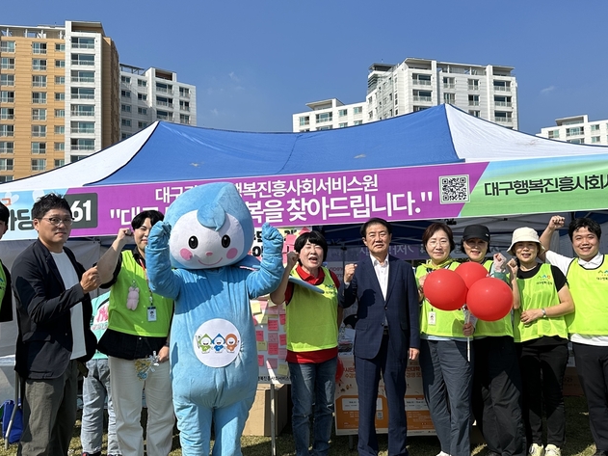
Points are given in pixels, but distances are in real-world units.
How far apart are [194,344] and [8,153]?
57.0 m

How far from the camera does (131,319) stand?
3.27 metres

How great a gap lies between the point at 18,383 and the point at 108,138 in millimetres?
56051

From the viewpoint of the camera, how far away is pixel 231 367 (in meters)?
3.09

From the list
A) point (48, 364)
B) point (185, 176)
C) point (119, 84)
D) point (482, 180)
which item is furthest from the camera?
point (119, 84)

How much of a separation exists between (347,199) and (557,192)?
5.48 feet

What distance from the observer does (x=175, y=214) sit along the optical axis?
10.5ft

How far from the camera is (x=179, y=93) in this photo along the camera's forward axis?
243ft

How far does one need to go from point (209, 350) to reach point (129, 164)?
3.28m

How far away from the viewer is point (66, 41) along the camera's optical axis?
5360 centimetres

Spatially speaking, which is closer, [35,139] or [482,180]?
[482,180]

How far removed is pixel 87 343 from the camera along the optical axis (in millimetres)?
3133

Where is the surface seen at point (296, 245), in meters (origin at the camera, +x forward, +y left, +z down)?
(3.77, 0.05, 0.12)

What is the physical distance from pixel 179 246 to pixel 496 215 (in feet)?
8.40

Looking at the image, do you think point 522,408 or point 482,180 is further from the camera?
point 482,180

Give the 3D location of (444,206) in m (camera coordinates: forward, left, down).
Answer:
(4.44, -1.15, -0.17)

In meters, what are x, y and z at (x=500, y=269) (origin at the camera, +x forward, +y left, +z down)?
(3.60, -1.31, 0.28)

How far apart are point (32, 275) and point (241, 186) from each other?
2.26 m

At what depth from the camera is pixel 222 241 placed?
3134 mm

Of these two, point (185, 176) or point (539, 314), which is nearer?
point (539, 314)

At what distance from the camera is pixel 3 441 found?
4659 millimetres

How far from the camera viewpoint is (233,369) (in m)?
3.09

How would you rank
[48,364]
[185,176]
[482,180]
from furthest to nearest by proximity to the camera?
[185,176]
[482,180]
[48,364]
